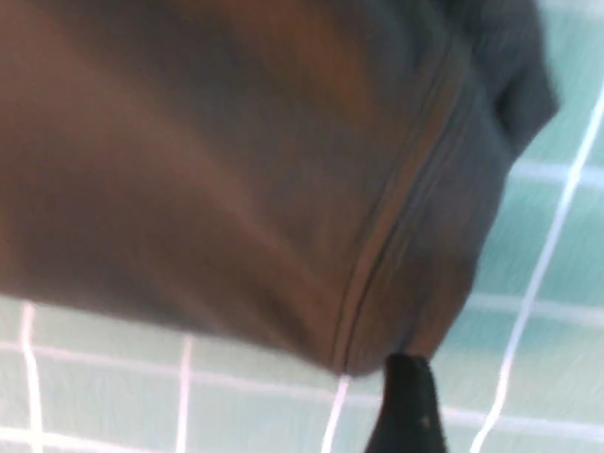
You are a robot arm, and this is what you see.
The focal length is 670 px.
Relative to the camera, is the spot at pixel (573, 169) farther off than the spot at pixel (484, 390)? Reply YES or NO.
Answer:
NO.
How far is the spot at pixel (573, 169) from the spot at pixel (522, 108)? No need to be exact. Say it as you would aloud.
Answer:
Two centimetres.
Looking at this photo, what's the depth of the spot at pixel (533, 292)? No need to be exact. Say it as you would aloud.
Answer:
Nineteen centimetres.
